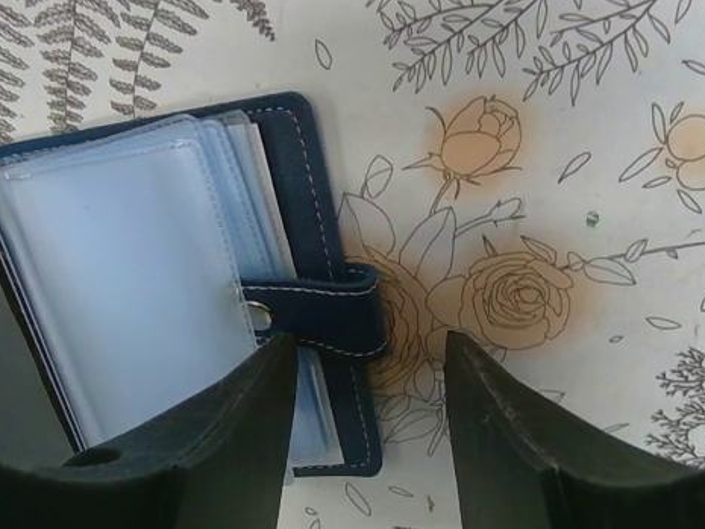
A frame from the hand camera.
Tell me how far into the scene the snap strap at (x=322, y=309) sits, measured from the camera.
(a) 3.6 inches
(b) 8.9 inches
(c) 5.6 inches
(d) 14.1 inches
c

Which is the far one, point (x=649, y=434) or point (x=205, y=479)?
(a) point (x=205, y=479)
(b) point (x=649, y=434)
b

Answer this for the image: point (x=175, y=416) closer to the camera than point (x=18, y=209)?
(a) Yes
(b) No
a

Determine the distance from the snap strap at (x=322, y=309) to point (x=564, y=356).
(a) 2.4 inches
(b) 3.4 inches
a

